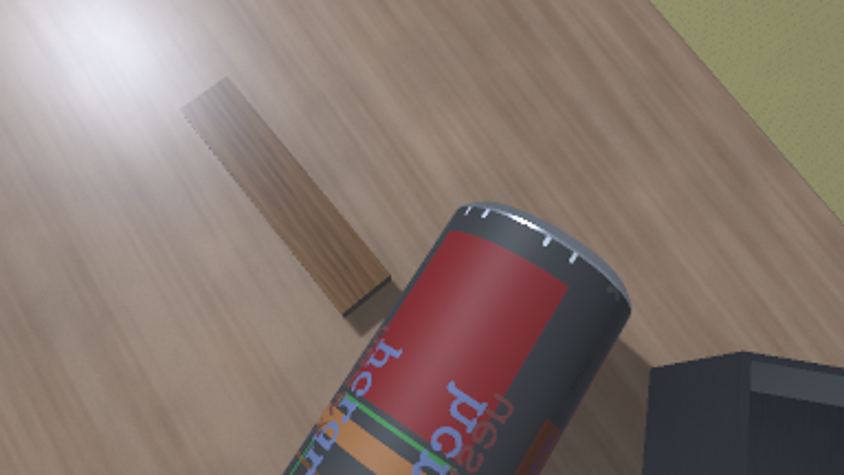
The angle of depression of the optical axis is 76 deg.
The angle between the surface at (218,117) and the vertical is 90 deg.
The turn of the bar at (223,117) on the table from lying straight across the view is 50 deg.
